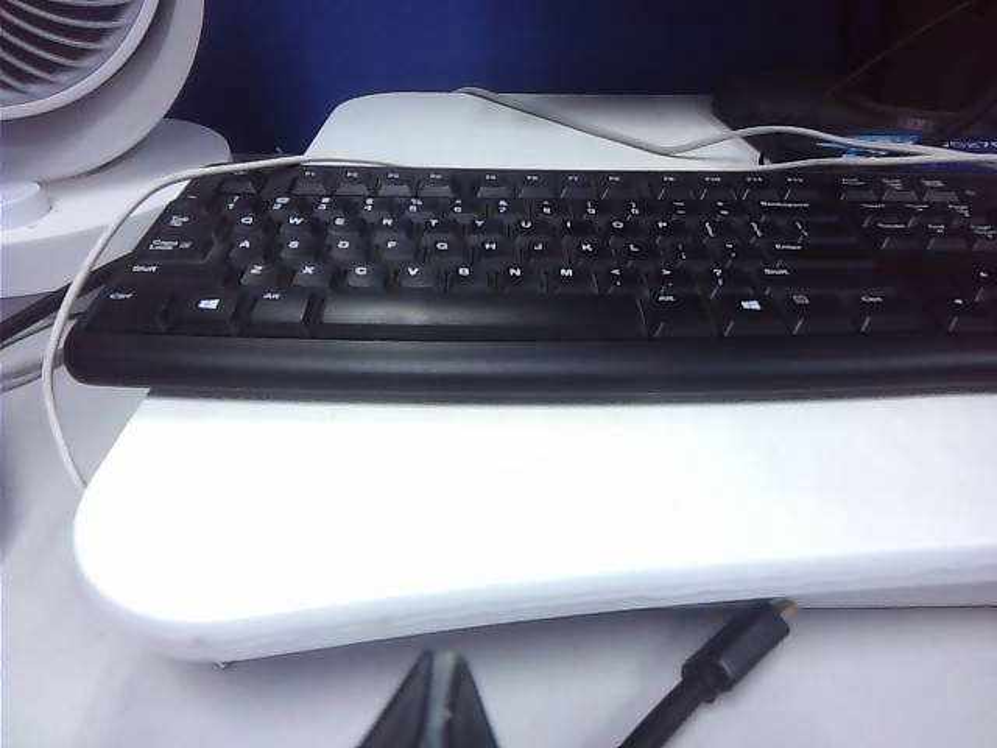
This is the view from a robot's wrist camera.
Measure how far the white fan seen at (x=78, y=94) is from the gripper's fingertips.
It's 39.7 centimeters.

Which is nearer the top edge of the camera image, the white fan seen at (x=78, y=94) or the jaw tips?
The white fan seen at (x=78, y=94) is closer to the top edge than the jaw tips.

